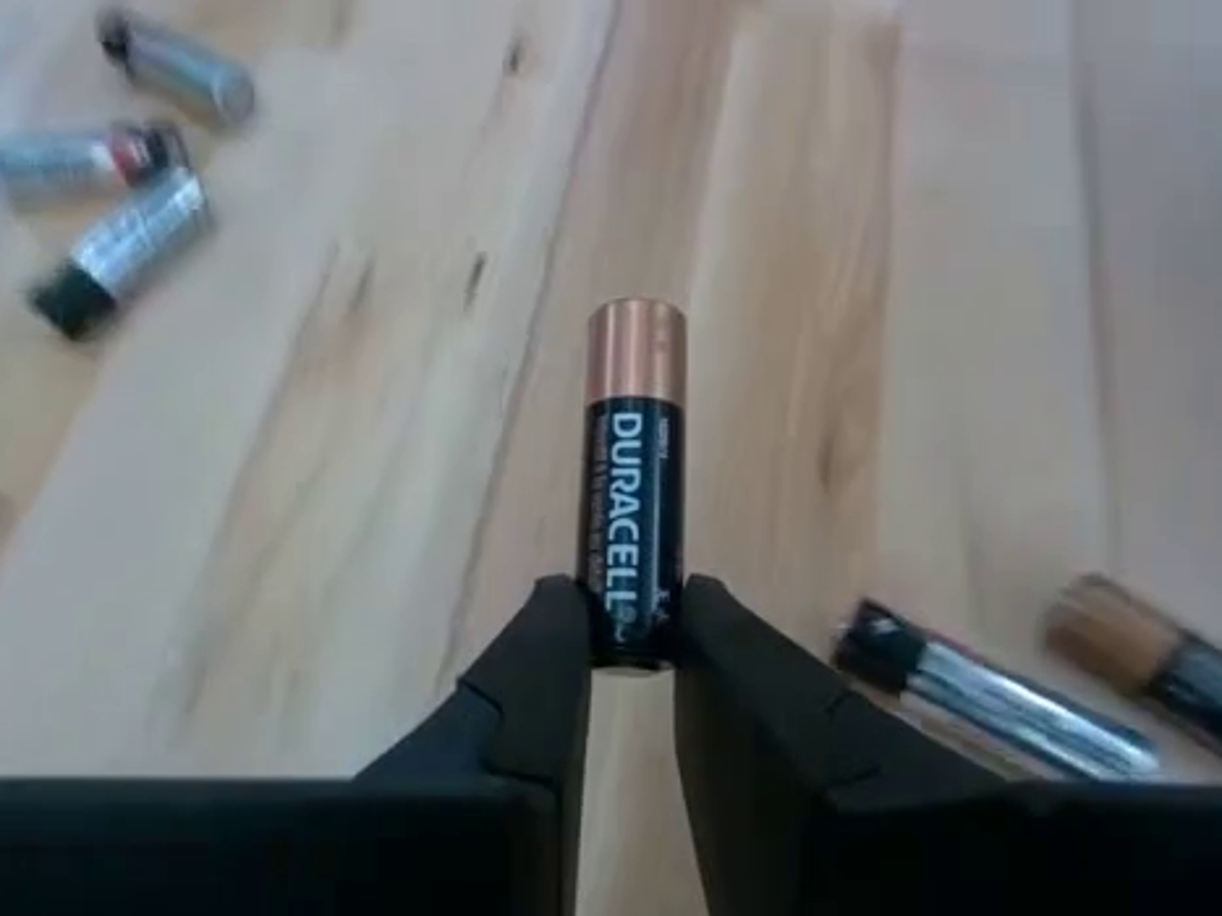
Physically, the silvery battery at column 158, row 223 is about 0.05 meters in length.
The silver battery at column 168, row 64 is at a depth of 0.23 meters.
